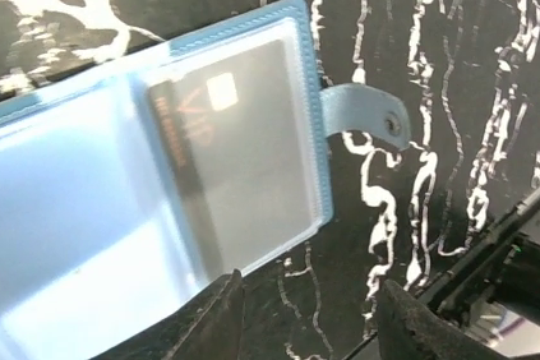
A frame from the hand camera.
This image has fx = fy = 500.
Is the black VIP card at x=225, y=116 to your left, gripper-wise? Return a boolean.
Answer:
true
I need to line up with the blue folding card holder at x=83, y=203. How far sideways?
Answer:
left 7.0 centimetres
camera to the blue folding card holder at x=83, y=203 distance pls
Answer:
15.5 centimetres
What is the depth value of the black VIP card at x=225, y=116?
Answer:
17.4 centimetres
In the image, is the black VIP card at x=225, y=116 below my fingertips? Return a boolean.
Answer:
false
